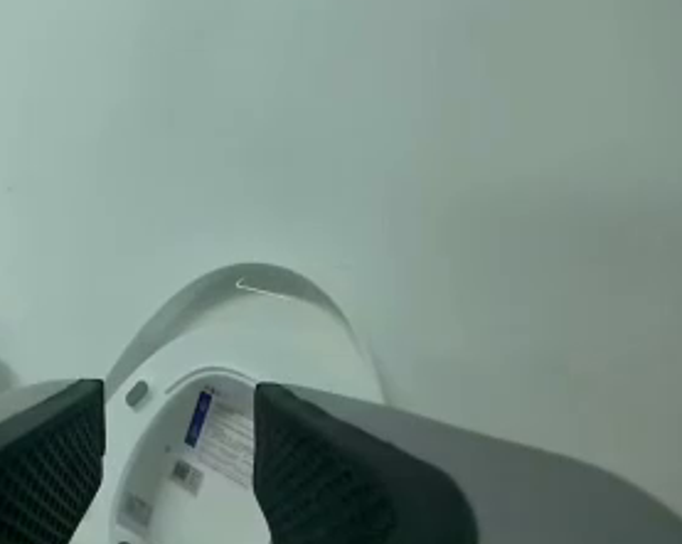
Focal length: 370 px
<question>I want the one farther from the camera, the spot at (126, 188) or the spot at (30, 451).</question>
<answer>the spot at (126, 188)</answer>
<question>I want the one farther from the camera, the spot at (338, 13) or the spot at (28, 38).</question>
<answer>the spot at (28, 38)</answer>
<question>how far away is the spot at (274, 353) from the camera in this shot</question>
<answer>47.1 cm</answer>
<question>Checking: how far is the spot at (195, 107) from my camera right now?</question>
<answer>51.2 cm</answer>
<question>how far away is the spot at (279, 299) from the camera in this shot</question>
<answer>47.7 cm</answer>
